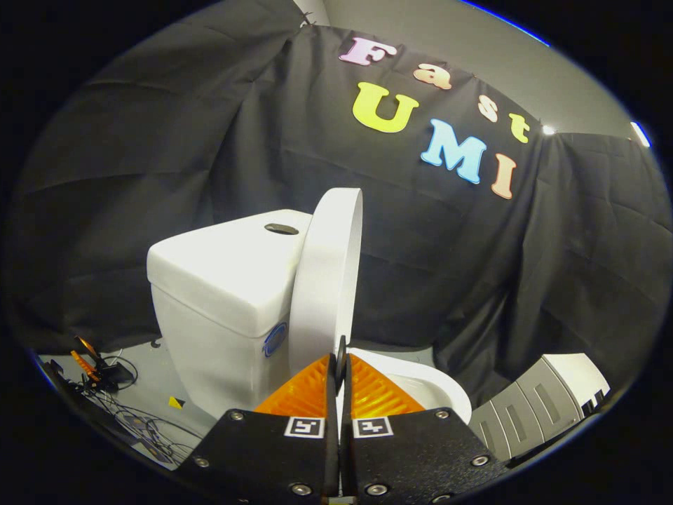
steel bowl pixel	Not in frame.
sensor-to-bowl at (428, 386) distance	18 in.
